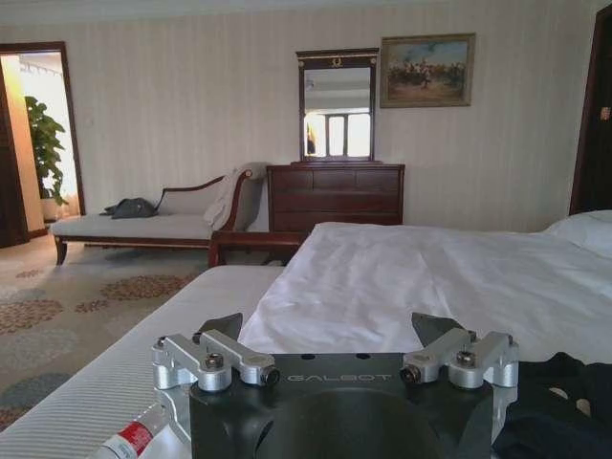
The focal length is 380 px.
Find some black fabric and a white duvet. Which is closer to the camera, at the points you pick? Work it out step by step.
Black fabric: at (137, 207), depth ≈ 356.6 cm
White duvet: at (347, 294), depth ≈ 88.4 cm
Compare the depths: 88.4 < 356.6
Answer: white duvet
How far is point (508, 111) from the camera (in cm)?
329.4
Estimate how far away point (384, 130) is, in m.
3.46
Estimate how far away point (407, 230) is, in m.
1.56
